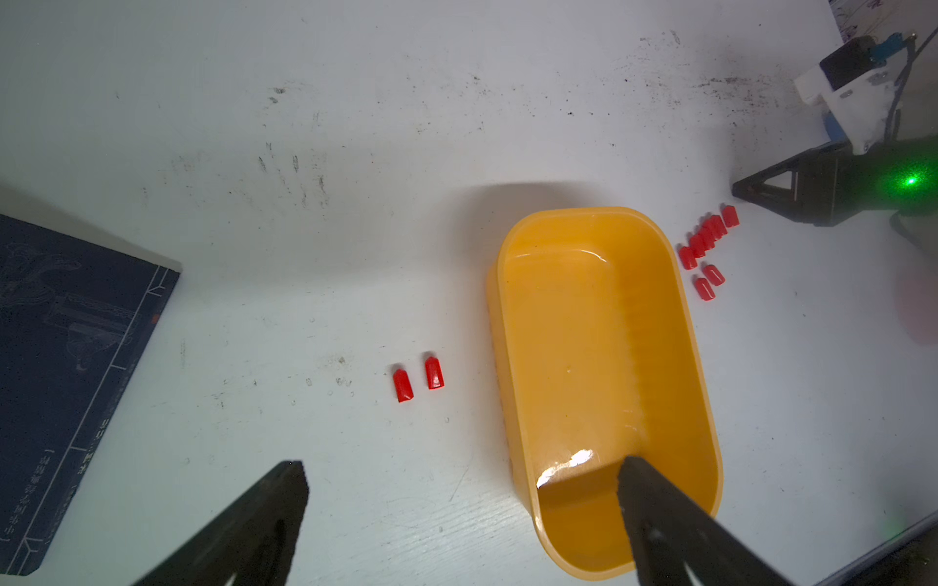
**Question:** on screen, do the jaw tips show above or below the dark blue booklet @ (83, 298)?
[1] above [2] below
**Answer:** 2

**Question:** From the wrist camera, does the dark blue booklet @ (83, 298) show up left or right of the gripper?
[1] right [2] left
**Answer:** 2

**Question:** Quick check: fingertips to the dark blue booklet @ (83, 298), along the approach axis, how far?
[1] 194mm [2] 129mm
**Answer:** 2

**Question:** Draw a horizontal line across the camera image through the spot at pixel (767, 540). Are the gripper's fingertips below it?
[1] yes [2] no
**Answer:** 2

